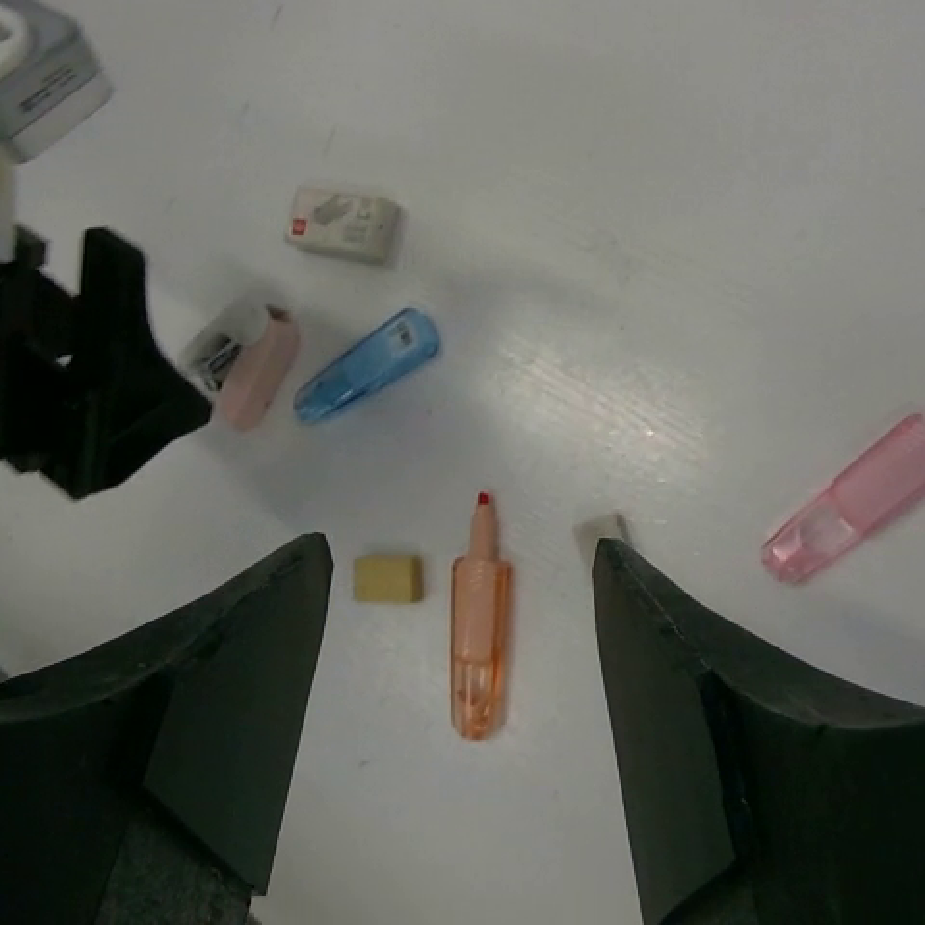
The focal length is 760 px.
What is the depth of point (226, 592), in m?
0.111
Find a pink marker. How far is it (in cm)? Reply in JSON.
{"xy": [914, 461], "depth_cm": 28.9}
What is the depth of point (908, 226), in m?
0.303
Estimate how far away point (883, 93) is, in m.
0.310
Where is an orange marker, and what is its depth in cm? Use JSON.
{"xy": [480, 577], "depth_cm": 35.0}
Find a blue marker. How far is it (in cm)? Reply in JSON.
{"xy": [403, 342], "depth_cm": 36.9}
